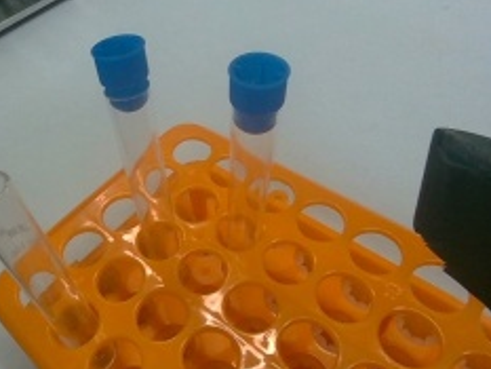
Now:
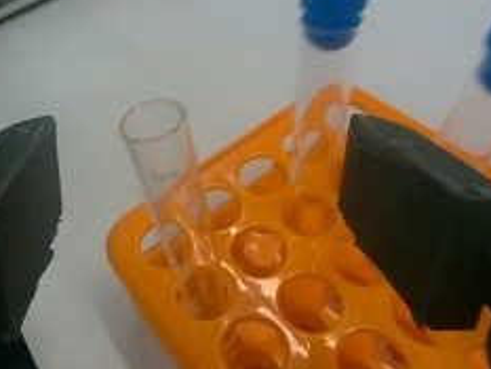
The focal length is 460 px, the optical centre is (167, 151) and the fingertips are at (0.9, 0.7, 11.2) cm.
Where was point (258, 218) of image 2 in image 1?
[119, 251]
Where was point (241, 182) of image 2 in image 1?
[109, 222]
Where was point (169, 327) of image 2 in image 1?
[46, 362]
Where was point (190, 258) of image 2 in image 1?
[59, 298]
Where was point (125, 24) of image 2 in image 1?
[13, 86]
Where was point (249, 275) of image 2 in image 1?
[114, 302]
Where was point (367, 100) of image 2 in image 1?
[203, 132]
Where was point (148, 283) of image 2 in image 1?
[28, 327]
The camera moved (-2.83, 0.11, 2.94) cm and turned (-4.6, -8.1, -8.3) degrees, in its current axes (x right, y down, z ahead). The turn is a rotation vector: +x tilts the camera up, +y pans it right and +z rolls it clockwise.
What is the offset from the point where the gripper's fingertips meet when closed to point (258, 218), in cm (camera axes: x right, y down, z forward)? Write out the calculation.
Match in image 1: (119, 251)
Lens distortion: small
With the camera's turn undone = (119, 251) rotated by (4.6, 8.1, 8.3) degrees = (173, 209)
Disparity in x = 173 - 258 = -85 px
Pixels from centre = 173 - 167 = 6 px
Depth = (focal length · move right - pixels from centre · move ahead) / disparity = (460 · (-2.83) - 6 · 2.94) / (-85) = (-1301.8 - 17.64) / (-85) = -1319.44 / (-85) = 15.5 cm
Right of the camera = (x - centre x) · depth / focal length = (258 - 167) · 15.5 / 460 = 3.1 cm
Down from the camera = (y - centre y) · depth / focal length = (218 - 151) · 15.5 / 460 = 2.3 cm
Offset = (right, down, depth) - fingertips = (3.1, 2.3, 15.5) - (0.9, 0.7, 11.2) = (2.2, 1.6, 4.3) cm
Between the fingers? no
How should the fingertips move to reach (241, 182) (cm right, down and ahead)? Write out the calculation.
Match in image 1: (109, 222)
Lens distortion: small
With the camera's turn undone = (109, 222) rotated by (4.6, 8.1, 8.3) degrees = (168, 180)
Disparity in x = 168 - 241 = -73 px
Pixels from centre = 168 - 167 = 1 px
Depth = (focal length · move right - pixels from centre · move ahead) / disparity = (460 · (-2.83) - 1 · 2.94) / (-73) = (-1301.8 - 2.94) / (-73) = -1304.74 / (-73) = 17.9 cm
Right of the camera = (x - centre x) · depth / focal length = (241 - 167) · 17.9 / 460 = 2.9 cm
Down from the camera = (y - centre y) · depth / focal length = (182 - 151) · 17.9 / 460 = 1.2 cm
Offset = (right, down, depth) - fingertips = (2.9, 1.2, 17.9) - (0.9, 0.7, 11.2) = (2.0, 0.5, 6.7) cm
Between the fingers? no
